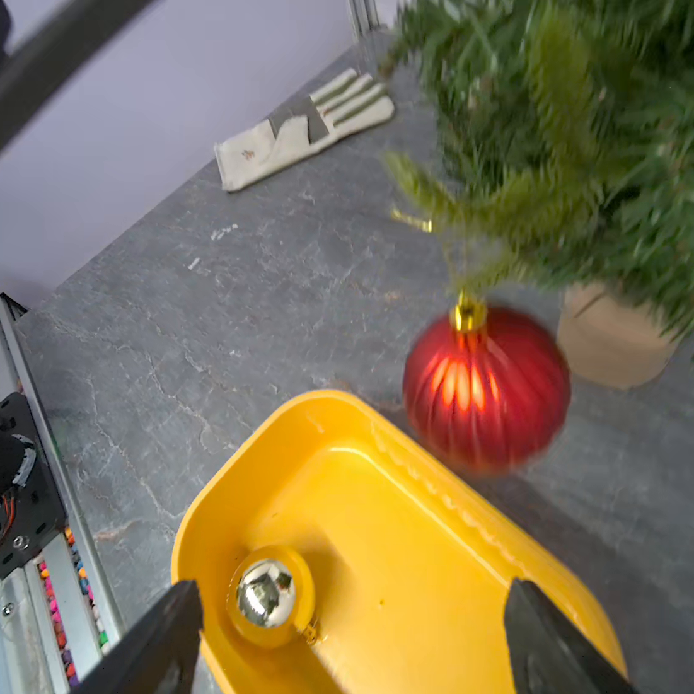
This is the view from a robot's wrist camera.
Prompt: Tell the distance of the fingers tips to the red ornament at pixel column 486, row 369.
Response: 11.2 cm

